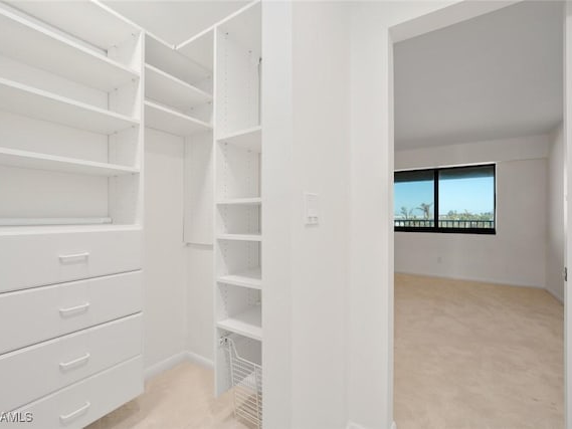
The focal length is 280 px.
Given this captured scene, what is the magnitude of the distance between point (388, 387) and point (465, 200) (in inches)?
192

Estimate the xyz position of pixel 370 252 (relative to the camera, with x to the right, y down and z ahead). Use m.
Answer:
(0.44, 0.20, 1.43)

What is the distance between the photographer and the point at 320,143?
1.20m

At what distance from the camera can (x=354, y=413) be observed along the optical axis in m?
1.48

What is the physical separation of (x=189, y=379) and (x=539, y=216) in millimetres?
5601

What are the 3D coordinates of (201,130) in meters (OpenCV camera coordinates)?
(-0.64, -0.64, 2.08)

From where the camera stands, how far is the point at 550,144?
169 inches

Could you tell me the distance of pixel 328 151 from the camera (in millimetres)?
1269

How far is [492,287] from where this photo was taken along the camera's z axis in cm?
462

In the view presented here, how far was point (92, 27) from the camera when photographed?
5.06ft

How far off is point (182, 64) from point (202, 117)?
1.21ft

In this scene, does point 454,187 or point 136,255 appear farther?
point 454,187

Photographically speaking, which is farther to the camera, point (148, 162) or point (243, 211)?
point (148, 162)

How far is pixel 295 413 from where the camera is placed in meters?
1.06

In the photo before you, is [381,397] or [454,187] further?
[454,187]

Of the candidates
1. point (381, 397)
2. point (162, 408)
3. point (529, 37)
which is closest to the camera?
point (381, 397)

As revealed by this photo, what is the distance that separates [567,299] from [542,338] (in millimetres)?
2284

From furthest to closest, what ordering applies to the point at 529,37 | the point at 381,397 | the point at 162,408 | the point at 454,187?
the point at 454,187, the point at 529,37, the point at 162,408, the point at 381,397

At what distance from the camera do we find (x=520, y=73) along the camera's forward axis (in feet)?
8.34

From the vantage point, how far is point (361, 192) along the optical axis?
146 cm

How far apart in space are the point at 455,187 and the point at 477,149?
29.5 inches

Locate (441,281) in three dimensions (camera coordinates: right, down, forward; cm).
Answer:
(285, 123, 506)

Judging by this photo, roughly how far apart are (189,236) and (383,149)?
1590 millimetres
